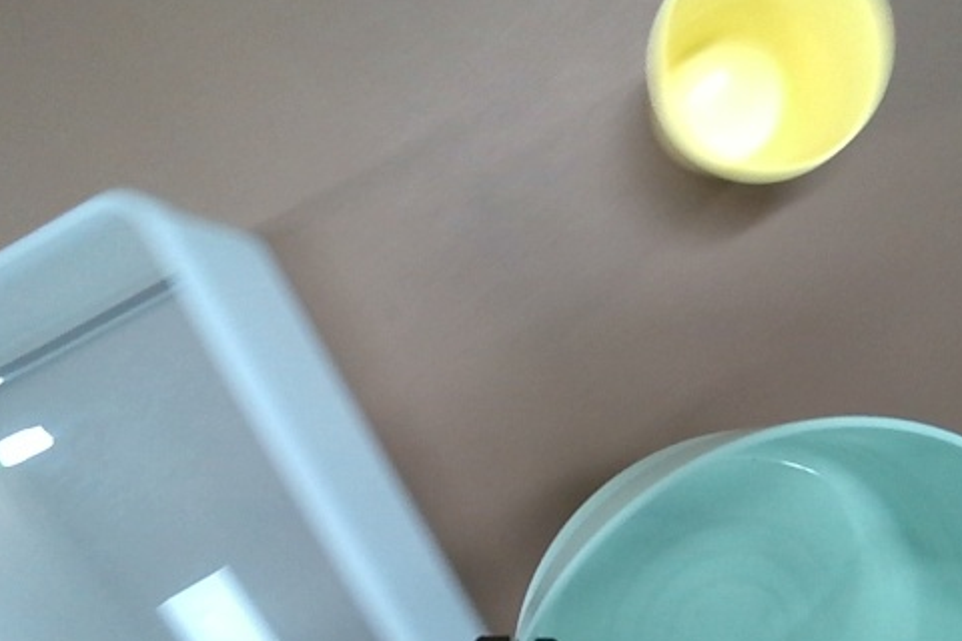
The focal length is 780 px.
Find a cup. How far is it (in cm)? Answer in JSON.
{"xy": [772, 35], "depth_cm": 30.2}
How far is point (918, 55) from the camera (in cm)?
32.1
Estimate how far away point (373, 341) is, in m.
0.34
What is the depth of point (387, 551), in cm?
29.6
